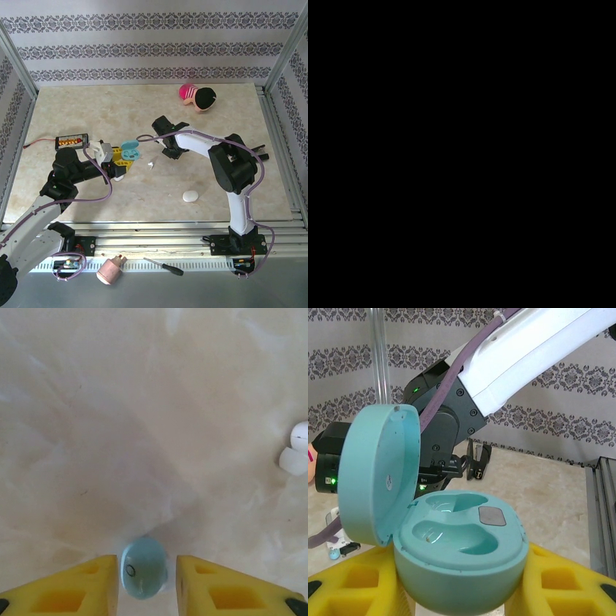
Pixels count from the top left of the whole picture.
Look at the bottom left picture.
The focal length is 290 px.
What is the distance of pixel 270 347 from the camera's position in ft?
0.336

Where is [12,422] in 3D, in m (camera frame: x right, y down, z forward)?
(-0.037, -0.010, 0.075)

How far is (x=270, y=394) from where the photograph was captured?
110 millimetres

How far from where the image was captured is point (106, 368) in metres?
0.081

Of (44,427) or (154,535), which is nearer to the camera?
(44,427)

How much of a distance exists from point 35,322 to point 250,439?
84 mm

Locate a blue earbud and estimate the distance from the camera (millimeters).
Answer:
[144,578], 96 millimeters

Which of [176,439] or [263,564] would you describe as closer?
[176,439]

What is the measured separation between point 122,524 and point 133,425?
0.035 metres

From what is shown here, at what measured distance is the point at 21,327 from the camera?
0.225ft

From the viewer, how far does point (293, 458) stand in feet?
0.382

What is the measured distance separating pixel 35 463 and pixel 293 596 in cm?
7.4

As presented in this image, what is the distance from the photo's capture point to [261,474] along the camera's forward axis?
0.122 meters

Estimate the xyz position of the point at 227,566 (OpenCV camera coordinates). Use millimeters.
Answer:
(34, 48, 133)

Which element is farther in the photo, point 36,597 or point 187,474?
point 187,474

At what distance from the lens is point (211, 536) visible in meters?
0.121

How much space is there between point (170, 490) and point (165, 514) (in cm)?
1.0

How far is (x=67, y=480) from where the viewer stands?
0.086 m
